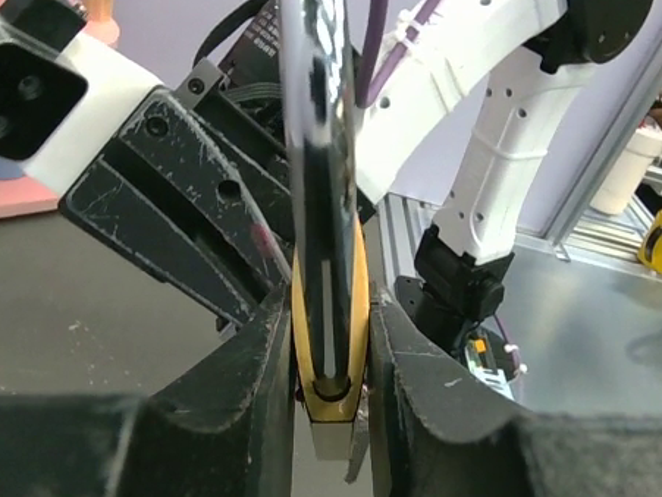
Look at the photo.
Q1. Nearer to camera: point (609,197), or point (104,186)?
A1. Point (104,186)

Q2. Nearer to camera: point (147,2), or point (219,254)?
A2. Point (219,254)

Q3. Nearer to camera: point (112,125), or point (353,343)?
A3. Point (353,343)

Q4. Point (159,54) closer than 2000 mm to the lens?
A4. Yes

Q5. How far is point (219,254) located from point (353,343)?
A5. About 96 mm

